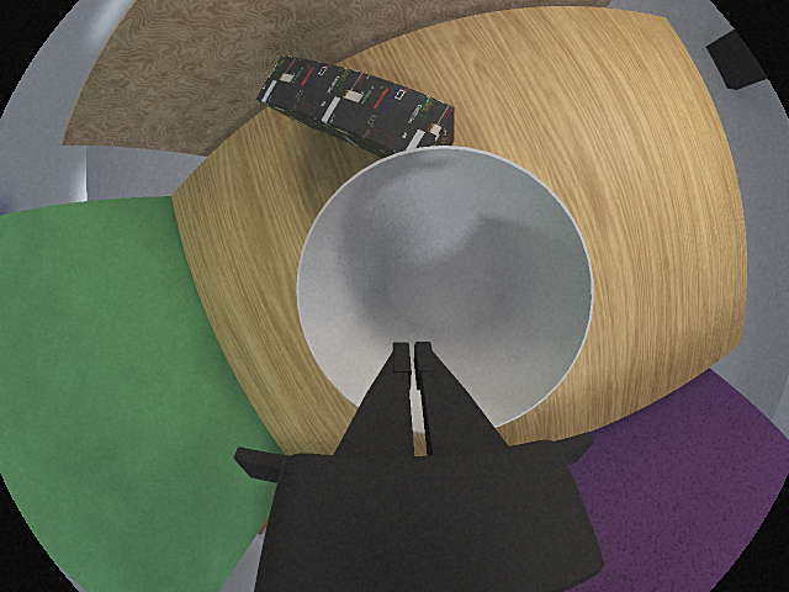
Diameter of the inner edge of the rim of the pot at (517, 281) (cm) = 22.9
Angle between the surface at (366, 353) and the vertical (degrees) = 8
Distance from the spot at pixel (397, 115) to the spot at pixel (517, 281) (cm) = 23.7
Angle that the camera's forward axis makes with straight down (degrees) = 19
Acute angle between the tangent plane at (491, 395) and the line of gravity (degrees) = 5
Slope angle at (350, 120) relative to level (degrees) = 0
